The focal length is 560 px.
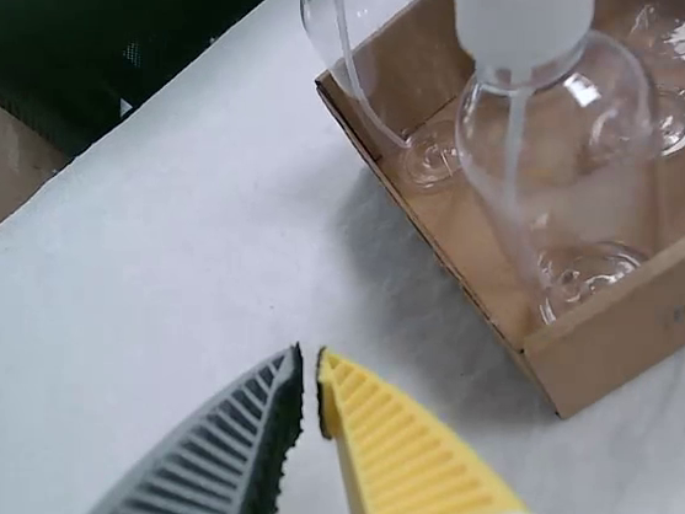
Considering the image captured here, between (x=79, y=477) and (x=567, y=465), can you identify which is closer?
(x=567, y=465)

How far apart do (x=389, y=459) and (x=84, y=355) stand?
0.661 feet

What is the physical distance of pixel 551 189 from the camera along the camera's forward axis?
0.351 ft

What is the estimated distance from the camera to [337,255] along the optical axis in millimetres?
217

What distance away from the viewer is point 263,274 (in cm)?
23.0

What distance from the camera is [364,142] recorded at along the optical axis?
0.703ft

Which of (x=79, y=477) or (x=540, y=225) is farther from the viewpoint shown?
(x=79, y=477)

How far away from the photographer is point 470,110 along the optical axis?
107 millimetres

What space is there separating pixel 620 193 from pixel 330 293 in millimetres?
119

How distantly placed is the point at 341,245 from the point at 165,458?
5.27 inches

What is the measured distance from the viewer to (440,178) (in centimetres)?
20.7

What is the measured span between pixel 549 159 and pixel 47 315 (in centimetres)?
26.3

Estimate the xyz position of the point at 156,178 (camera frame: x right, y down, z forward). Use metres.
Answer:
(-0.098, -0.041, 0.292)

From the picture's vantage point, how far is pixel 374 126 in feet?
0.66

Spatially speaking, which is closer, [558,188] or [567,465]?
[558,188]

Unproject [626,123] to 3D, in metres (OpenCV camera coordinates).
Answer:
(0.049, -0.023, 0.098)

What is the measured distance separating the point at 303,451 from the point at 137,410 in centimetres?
8.3

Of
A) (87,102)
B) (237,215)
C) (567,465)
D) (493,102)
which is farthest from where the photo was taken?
(87,102)

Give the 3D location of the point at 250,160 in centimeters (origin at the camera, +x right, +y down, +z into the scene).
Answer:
(-4.4, -4.6, 26.7)

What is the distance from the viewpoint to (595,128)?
0.10 m

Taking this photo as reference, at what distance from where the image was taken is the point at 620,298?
117mm

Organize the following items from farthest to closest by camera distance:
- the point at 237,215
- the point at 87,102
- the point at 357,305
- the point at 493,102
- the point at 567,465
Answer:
the point at 87,102
the point at 237,215
the point at 357,305
the point at 567,465
the point at 493,102

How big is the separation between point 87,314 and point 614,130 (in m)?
0.24
